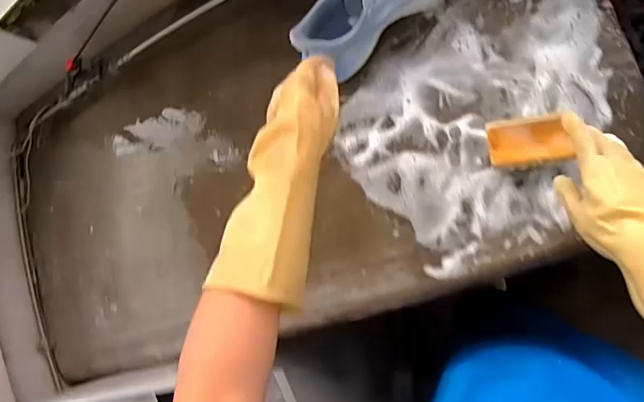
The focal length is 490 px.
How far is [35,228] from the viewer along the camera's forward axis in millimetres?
958

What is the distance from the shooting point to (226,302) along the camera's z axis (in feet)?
1.225

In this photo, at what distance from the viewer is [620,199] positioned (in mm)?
390

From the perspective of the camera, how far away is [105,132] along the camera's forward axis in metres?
0.884

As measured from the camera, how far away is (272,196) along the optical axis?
0.414 meters

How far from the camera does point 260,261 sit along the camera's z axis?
386 mm

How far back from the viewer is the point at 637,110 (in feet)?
1.769

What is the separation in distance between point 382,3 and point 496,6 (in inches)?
6.70

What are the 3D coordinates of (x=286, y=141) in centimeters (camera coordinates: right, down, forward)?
(-3.2, -5.2, 43.3)

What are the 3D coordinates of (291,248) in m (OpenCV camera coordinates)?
(-0.025, 0.038, 0.403)

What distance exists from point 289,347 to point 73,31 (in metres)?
0.673

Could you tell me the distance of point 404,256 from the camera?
2.091ft

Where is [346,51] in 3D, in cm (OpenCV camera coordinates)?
(2.7, -20.0, 64.1)

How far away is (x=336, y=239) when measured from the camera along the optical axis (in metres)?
0.689
